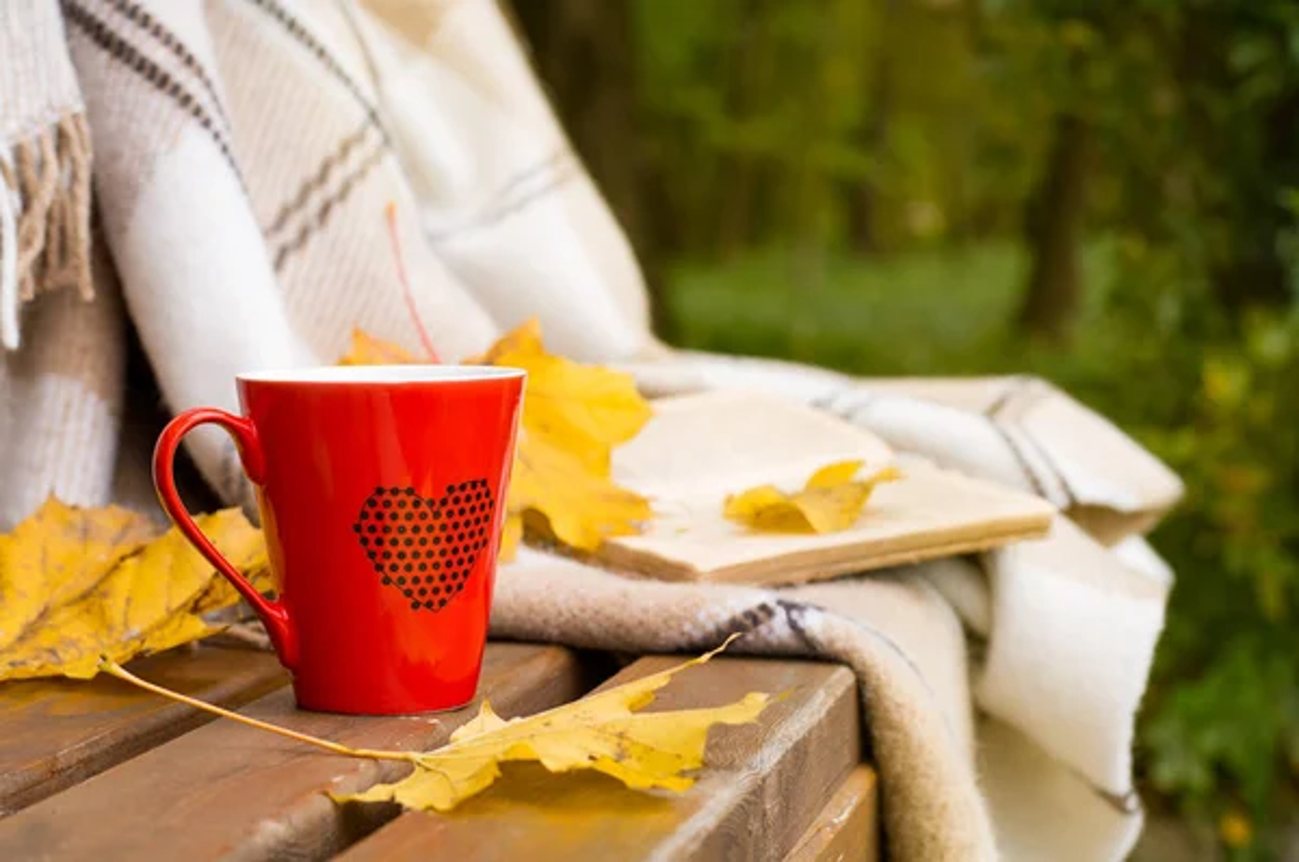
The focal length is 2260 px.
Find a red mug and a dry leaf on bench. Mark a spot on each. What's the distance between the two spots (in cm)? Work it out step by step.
Red mug: at (371, 523), depth ~ 68.1 cm
Dry leaf on bench: at (535, 739), depth ~ 62.5 cm
Offset in the image plane ~ 7.8 cm
Depth offset = 68.1 - 62.5 = 5.6 cm
Total distance = sqrt(offset in the image plane**2 + depth offset**2) = sqrt(7.8**2 + 5.6**2) = 9.6 cm
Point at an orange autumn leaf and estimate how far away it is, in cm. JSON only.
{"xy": [559, 442], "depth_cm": 84.3}
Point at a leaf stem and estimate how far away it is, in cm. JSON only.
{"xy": [247, 720], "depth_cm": 66.7}
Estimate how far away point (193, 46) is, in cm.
89.3
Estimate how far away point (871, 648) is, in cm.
74.7
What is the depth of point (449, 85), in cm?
122.3
